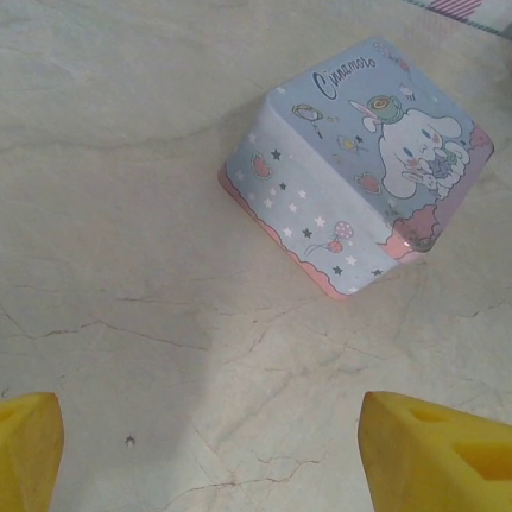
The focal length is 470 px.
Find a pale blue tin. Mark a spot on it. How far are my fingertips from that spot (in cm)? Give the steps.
Where the fingertips would meet: at (211, 418), depth: about 9.3 cm
Pale blue tin: at (356, 169), depth: about 26.7 cm
Ahead = object depth - fingertip depth = 26.7 - 9.3 = 17.4 cm
Right of the fingertips: about 8.5 cm
Down from the fingertips: about -7.7 cm
Total distance = sqrt(ahead^2 + right^2 + down^2) = sqrt(17.4^2 + 8.5^2 + (-7.7)^2) = 20.8 cm
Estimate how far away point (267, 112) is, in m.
0.268
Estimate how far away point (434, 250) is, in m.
0.381
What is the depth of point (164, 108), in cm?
34.1
